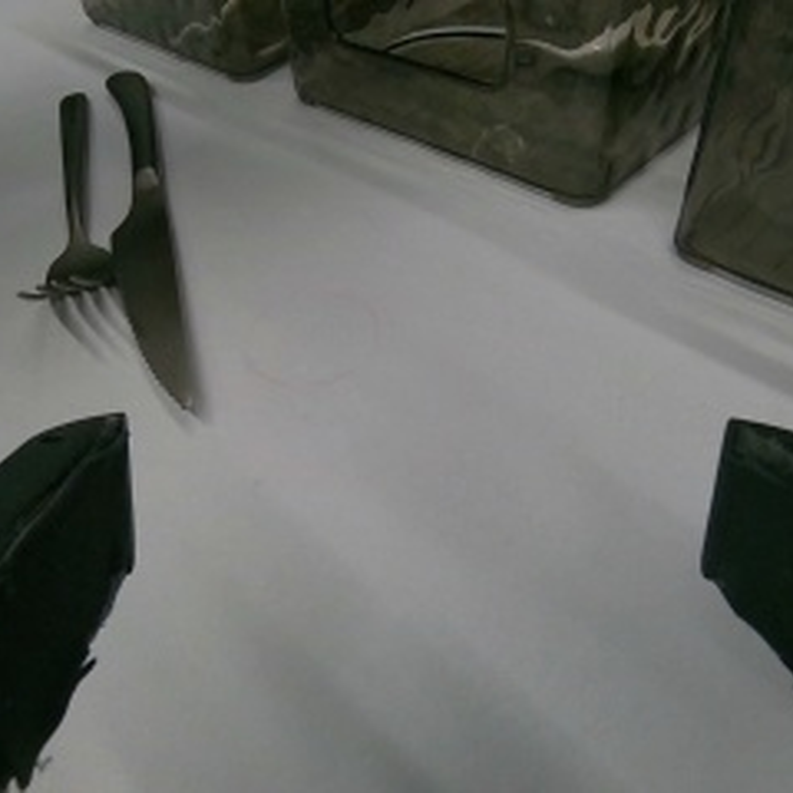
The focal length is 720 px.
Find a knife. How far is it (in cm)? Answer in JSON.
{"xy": [140, 242], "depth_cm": 24.3}
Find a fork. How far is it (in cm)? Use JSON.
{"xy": [80, 259], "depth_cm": 24.2}
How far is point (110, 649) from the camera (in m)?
0.150
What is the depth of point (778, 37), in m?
0.159
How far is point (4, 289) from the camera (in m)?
0.241
